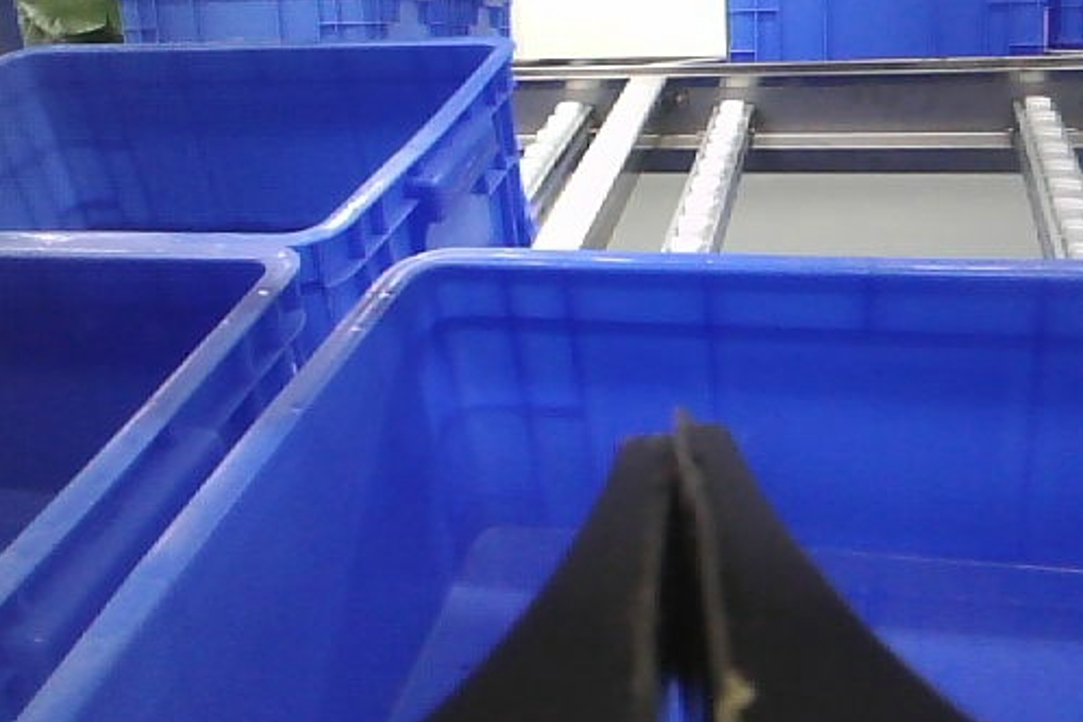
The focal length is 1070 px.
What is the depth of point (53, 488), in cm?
60.8
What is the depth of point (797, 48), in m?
1.491
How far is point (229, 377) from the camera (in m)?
0.443
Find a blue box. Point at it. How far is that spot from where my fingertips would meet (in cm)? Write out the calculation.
Where the fingertips would meet: pixel (681, 512), depth ≈ 11.7 cm
Blue box: pixel (281, 5), depth ≈ 159.4 cm
Forward = object depth - fingertip depth = 159.4 - 11.7 = 147.7 cm
Right of the fingertips ≈ -55.5 cm
Down from the fingertips ≈ -34.8 cm
Distance = √(forward² + right² + down²) = √(147.7² + (-55.5)² + (-34.8)²) = 161.6 cm
